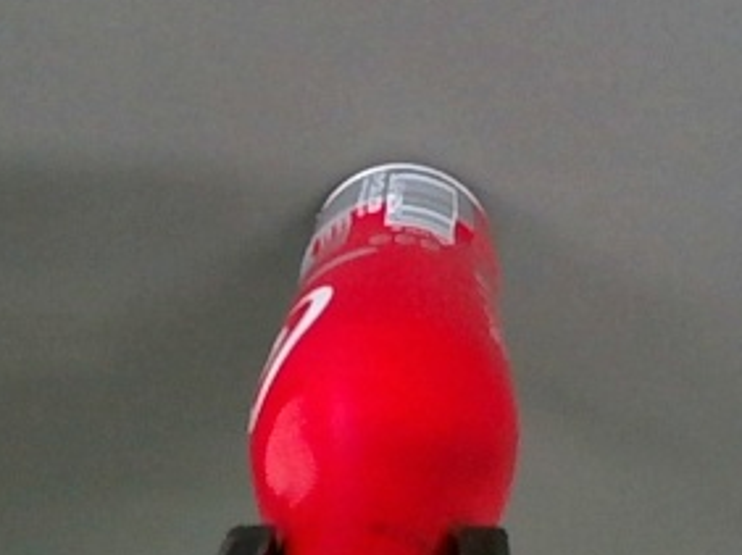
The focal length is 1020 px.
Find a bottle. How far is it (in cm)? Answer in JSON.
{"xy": [385, 406], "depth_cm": 16.5}
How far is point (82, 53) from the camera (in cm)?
27.4
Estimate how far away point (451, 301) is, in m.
0.198
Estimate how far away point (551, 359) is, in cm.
30.9
